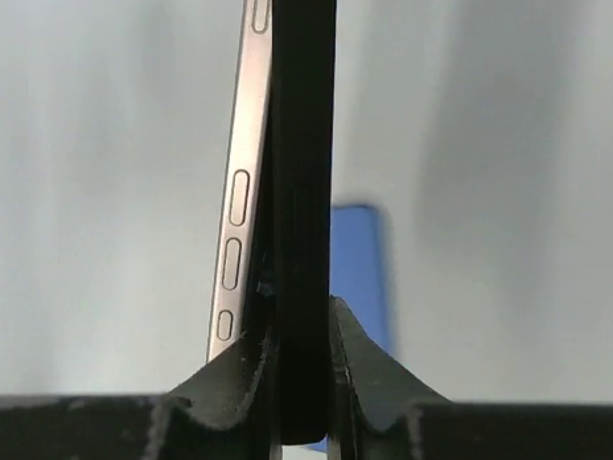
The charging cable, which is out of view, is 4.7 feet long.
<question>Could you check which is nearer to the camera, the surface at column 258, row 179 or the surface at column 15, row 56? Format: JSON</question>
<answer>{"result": "surface at column 258, row 179"}</answer>
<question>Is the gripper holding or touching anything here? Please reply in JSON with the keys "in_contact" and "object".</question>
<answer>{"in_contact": true, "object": "slim upright item with a dark face and a metallic pinkish edge that has button-like shapes"}</answer>
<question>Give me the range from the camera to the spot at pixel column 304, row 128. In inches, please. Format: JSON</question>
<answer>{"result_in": 4.1}</answer>
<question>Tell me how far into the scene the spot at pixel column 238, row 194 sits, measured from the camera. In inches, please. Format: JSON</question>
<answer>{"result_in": 4.9}</answer>
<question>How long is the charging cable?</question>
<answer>The charging cable is 4.7 feet long.</answer>
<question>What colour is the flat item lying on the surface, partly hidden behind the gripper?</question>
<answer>It is blue.</answer>
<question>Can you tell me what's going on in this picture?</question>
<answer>Dark gripper fingers at the bottom of the view are around a slim, upright item with a black face and a pinkish metallic edge. Behind it, a flat blue item with a rounded corner lies on a plain, pale grey surface. The background is blurry.</answer>
